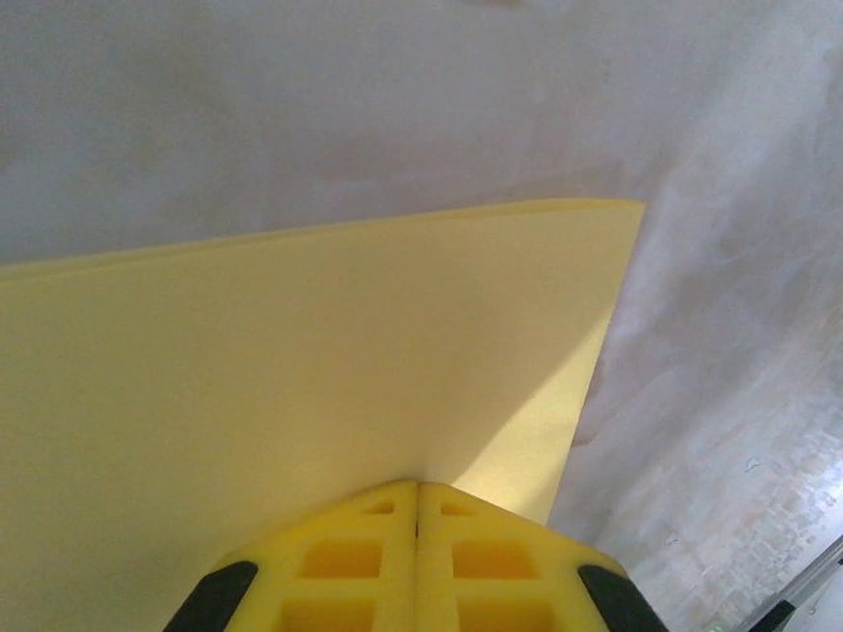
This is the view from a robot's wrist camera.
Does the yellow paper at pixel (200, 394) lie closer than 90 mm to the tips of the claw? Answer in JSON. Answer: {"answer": true}
